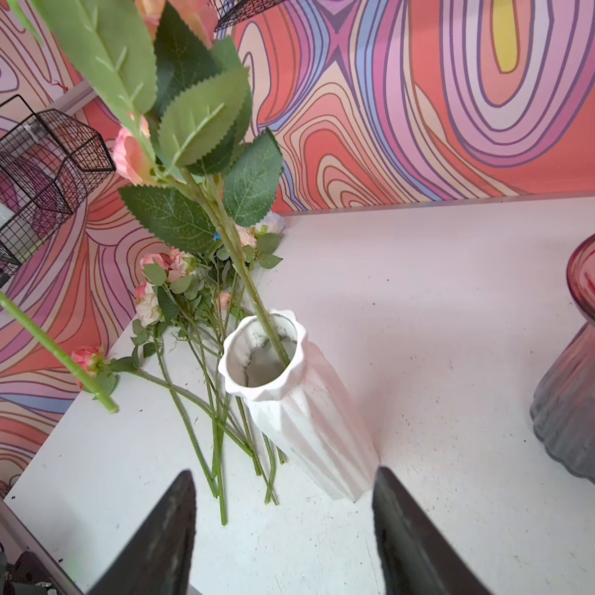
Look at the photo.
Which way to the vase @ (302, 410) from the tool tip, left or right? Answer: right
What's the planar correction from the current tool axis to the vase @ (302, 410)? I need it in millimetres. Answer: right by 20 millimetres and down by 91 millimetres
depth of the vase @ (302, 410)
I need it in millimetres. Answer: about 243 millimetres
